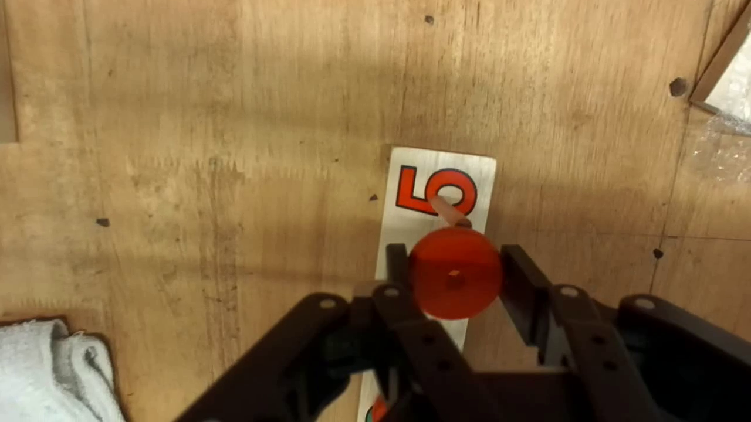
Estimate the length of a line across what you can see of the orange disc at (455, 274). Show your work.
Real size ≈ 3.5 cm
Endpoints: (455, 227), (455, 319)
Size in pixels = 319 - 227 = 92 px
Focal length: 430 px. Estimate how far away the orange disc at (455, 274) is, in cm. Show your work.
Distance from the camera = focal length * real size / size in pixels = 430 * 3.5 / 92 = 16.4 cm
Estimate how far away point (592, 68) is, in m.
0.218
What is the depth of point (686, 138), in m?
0.227
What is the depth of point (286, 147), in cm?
22.1
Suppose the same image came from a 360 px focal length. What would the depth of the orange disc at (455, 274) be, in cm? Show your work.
Distance from the camera = focal length * real size / size in pixels = 360 * 3.5 / 92 = 13.7 cm
